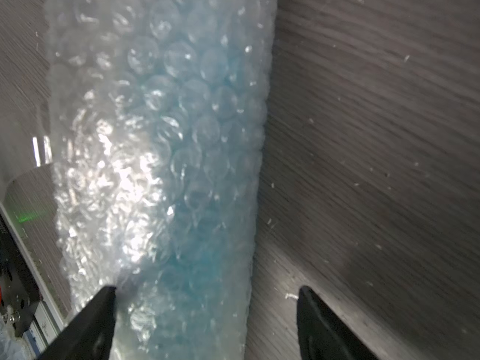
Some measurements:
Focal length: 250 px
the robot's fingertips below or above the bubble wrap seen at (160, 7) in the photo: Below.
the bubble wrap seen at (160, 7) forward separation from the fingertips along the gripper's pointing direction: 17 mm.
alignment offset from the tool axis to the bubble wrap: Left: 15 mm and up: 91 mm.
